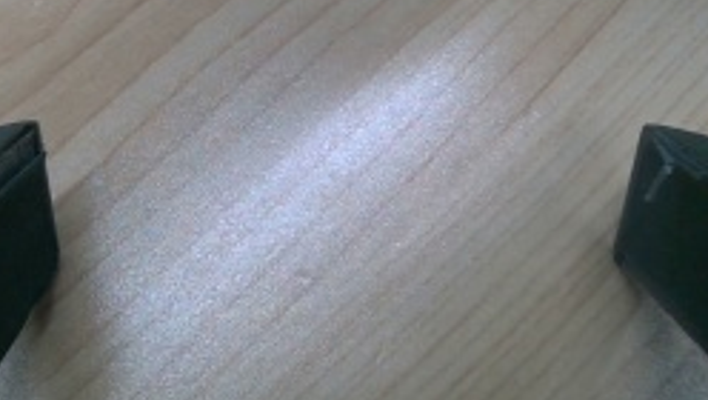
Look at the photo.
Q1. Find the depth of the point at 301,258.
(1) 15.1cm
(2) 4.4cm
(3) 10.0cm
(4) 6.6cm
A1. 3

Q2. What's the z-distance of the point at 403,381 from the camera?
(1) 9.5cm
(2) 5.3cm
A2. 1

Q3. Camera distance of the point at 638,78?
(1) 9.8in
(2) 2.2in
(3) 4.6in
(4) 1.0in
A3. 3

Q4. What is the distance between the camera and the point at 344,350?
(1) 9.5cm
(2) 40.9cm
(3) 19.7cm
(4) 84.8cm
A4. 1

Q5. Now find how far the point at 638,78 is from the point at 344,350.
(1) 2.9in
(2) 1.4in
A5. 1

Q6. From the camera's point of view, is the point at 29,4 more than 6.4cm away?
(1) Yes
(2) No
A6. 1

